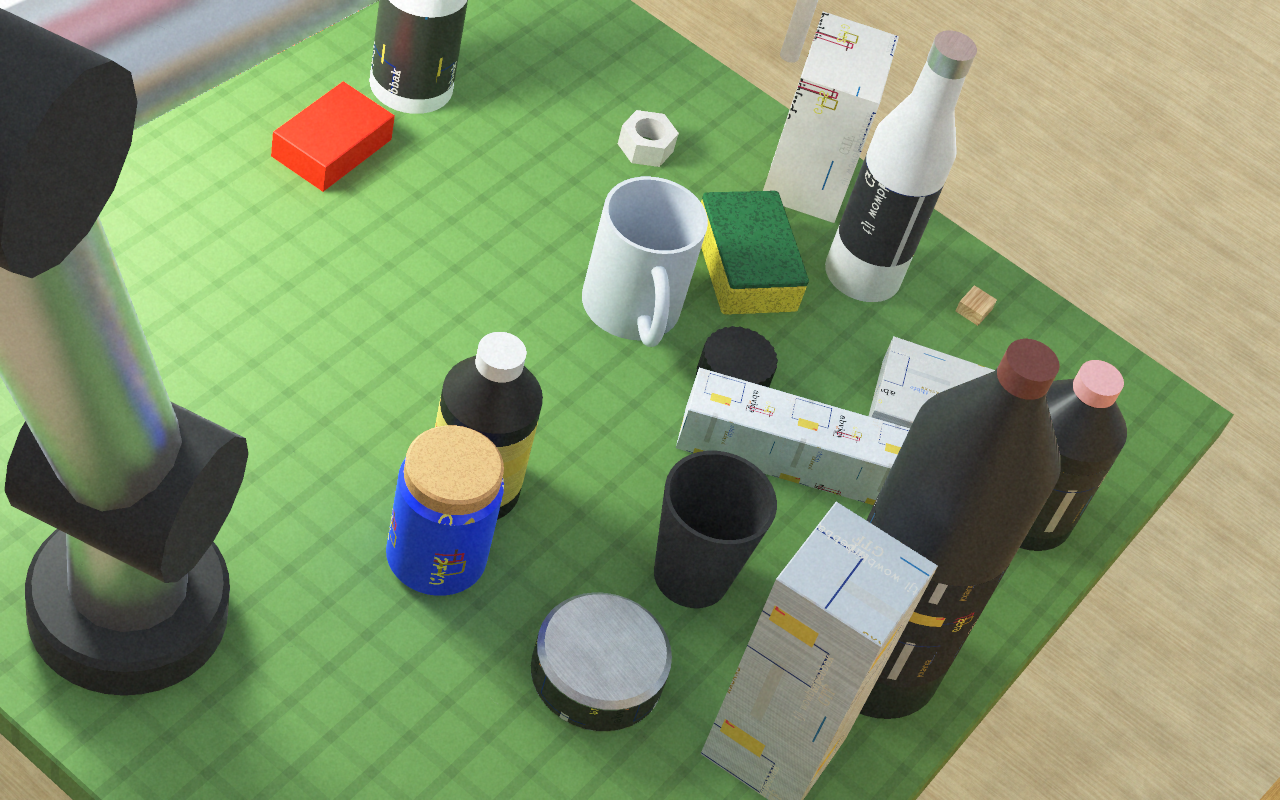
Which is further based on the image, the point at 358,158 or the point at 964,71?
the point at 358,158

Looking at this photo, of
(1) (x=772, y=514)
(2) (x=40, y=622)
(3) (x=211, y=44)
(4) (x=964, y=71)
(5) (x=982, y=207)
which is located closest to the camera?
(3) (x=211, y=44)

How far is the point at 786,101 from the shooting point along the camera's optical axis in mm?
2916

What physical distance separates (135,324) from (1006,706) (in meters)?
1.55

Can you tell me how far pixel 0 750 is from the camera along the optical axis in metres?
2.08

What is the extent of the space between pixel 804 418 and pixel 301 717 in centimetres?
40.0

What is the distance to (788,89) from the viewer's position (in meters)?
2.93

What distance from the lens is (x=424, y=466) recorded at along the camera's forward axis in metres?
1.26

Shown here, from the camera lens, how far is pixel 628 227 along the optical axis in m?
1.51

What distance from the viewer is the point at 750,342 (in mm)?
1484

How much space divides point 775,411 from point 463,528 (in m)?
0.26

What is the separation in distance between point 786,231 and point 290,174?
0.37 m

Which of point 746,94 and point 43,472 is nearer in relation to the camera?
point 43,472

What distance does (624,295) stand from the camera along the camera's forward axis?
4.811 ft

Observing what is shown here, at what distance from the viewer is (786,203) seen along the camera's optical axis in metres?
1.61

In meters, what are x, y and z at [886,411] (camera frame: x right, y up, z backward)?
(0.173, -0.008, -1.465)

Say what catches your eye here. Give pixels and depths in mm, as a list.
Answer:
- cap [739, 355]: 1474 mm
- nut [644, 146]: 1599 mm

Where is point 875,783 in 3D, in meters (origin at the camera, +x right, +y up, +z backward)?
(0.148, -0.241, -1.308)
